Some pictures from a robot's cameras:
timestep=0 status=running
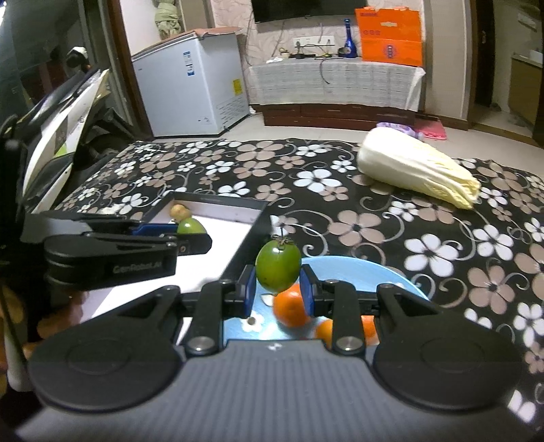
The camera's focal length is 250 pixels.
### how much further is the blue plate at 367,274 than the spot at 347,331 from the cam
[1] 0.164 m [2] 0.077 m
1

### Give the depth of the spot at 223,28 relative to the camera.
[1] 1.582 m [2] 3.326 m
1

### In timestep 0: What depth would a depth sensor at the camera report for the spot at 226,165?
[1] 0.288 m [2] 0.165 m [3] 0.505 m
3

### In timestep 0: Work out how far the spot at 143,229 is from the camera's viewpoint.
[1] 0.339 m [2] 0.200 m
2

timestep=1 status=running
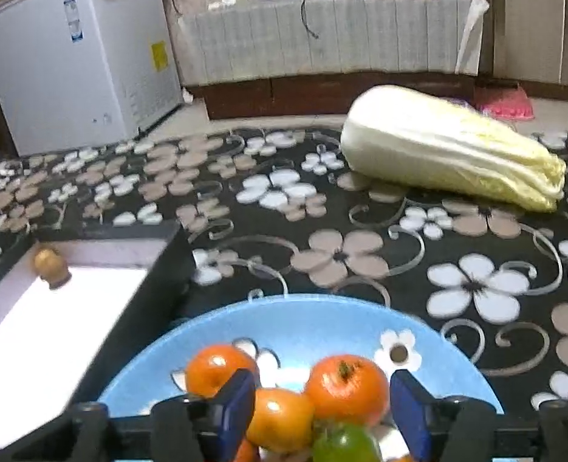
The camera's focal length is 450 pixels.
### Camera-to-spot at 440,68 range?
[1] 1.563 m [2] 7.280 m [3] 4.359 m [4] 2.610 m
1

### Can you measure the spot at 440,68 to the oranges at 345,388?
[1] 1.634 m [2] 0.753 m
1

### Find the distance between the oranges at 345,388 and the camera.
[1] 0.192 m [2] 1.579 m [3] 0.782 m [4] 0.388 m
1

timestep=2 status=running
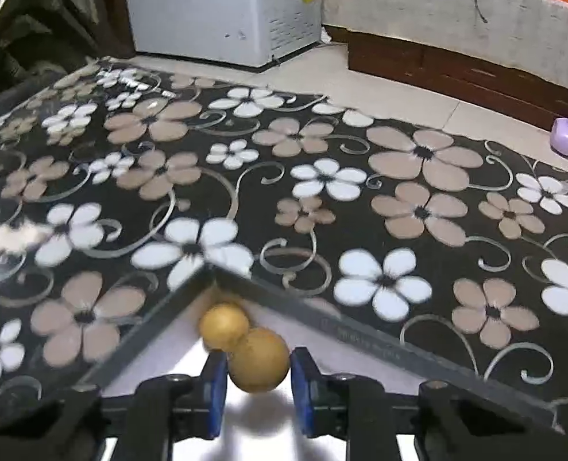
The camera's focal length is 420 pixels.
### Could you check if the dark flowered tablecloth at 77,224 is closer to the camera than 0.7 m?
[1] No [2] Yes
2

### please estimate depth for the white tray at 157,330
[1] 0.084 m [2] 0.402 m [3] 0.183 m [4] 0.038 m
3

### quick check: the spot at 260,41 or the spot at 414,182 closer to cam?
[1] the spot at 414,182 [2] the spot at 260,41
1

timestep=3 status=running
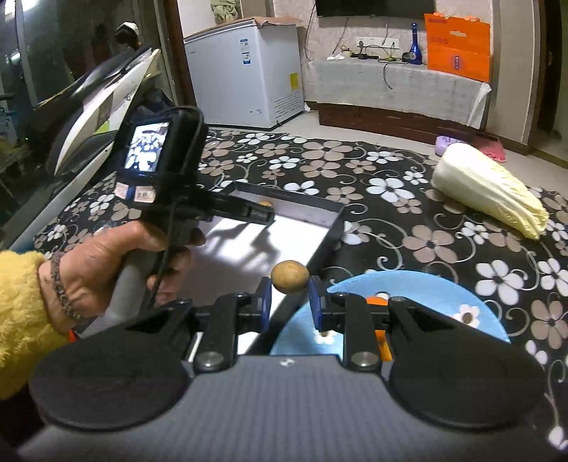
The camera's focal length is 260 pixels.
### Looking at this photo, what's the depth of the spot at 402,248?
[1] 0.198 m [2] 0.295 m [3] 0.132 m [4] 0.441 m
2

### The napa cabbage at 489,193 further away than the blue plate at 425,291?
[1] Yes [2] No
1

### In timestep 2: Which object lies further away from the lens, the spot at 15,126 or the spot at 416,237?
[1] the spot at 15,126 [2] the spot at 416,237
1

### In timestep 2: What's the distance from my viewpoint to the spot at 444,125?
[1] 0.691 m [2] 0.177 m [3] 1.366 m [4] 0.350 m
3

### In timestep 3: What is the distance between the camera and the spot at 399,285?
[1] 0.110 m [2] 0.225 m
2

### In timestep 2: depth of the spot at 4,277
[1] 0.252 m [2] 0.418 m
1

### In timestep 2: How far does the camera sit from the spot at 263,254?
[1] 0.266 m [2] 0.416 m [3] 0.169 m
1

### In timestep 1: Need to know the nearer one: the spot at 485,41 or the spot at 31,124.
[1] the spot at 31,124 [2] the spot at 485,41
2

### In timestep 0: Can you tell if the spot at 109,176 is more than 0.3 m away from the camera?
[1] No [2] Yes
2

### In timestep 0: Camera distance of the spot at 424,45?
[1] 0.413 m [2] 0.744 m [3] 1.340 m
3

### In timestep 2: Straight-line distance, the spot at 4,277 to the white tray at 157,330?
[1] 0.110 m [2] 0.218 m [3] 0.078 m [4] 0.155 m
4

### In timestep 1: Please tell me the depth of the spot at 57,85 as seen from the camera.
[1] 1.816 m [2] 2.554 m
1

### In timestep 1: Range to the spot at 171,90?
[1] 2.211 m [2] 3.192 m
1

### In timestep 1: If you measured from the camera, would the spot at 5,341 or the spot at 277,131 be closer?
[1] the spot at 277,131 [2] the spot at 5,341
2

